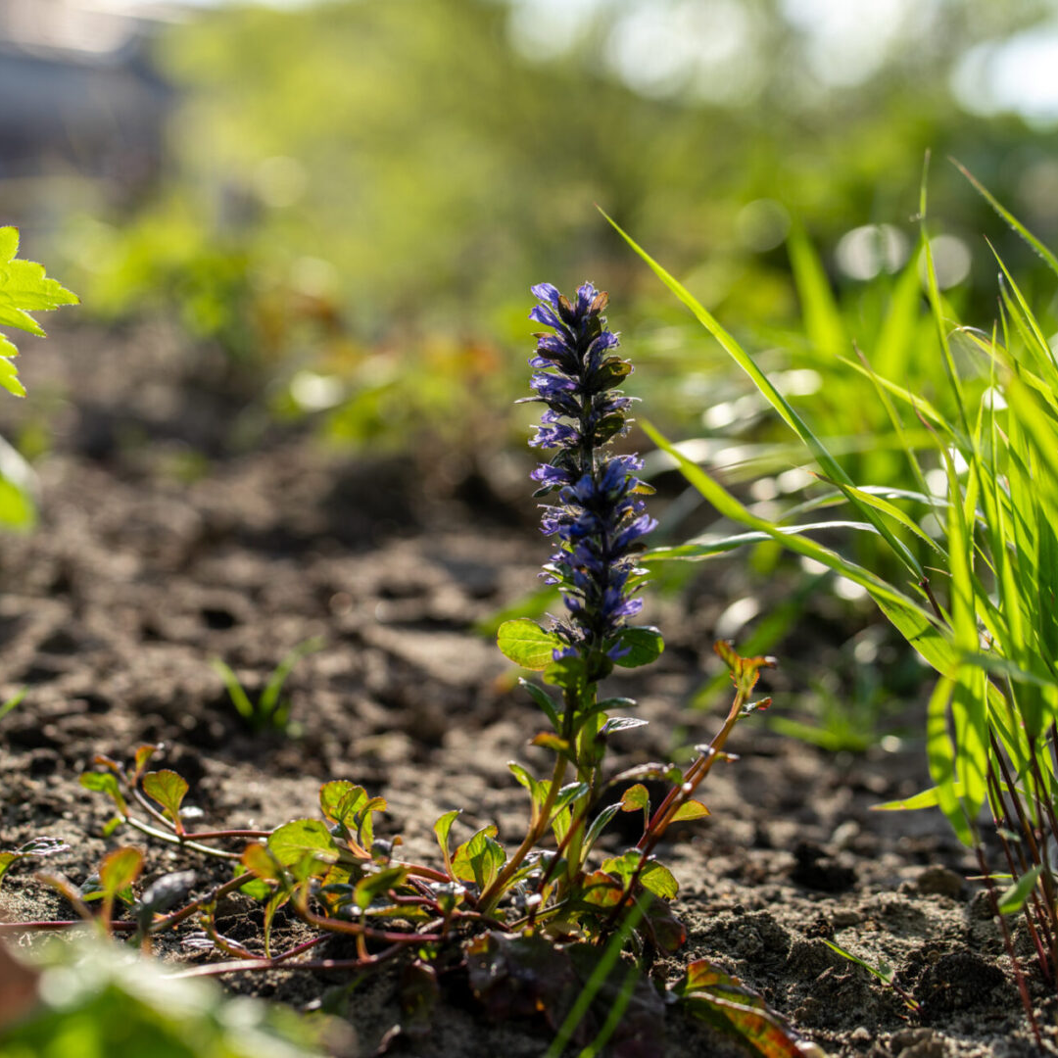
What width must the gripper clear to close on the ajuga flower?
21 mm
What is the length of the ajuga flower at its widest or tallest, whichever is longer?
71 mm
Tell me the distance from the viewpoint to the ajuga flower.
267 mm
